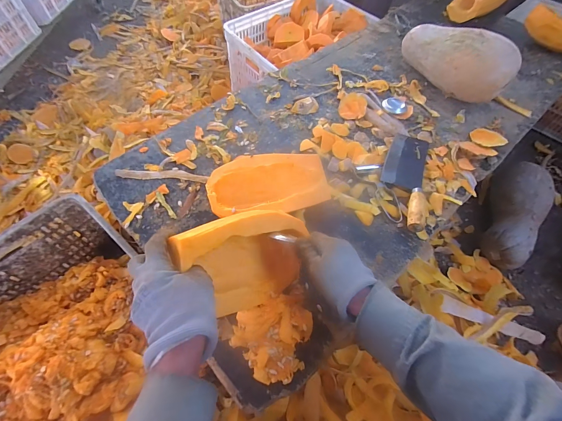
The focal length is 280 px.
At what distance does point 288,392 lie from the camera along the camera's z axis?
0.427m

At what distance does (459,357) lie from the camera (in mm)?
288

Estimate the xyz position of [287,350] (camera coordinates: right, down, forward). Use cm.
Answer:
(1.0, 22.2, 44.3)

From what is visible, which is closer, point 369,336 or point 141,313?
point 141,313

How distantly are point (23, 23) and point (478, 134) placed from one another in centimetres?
155.1

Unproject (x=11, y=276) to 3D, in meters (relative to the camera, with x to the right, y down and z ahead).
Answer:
(-0.627, 0.155, 0.652)

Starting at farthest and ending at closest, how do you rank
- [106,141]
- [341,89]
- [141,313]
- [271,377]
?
[106,141]
[341,89]
[271,377]
[141,313]

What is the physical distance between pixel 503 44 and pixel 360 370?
76.6 centimetres

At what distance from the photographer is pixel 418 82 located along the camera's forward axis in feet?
2.582

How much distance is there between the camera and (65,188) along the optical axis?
2.844 feet

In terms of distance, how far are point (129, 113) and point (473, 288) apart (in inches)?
51.24

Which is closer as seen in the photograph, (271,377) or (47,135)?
(271,377)

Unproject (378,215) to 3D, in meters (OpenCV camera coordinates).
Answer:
(0.196, 0.011, 0.565)

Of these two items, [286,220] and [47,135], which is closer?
[286,220]

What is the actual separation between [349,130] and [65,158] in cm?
97.2

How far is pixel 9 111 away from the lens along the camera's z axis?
1.114m

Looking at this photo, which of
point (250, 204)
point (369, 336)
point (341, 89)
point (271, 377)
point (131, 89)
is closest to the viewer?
point (369, 336)

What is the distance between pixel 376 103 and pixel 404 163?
20.9cm

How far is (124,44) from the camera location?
138.8 centimetres

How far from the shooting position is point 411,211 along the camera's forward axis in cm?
54.3

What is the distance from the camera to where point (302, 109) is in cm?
72.7

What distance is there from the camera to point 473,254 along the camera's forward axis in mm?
840

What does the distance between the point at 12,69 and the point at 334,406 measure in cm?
149.7
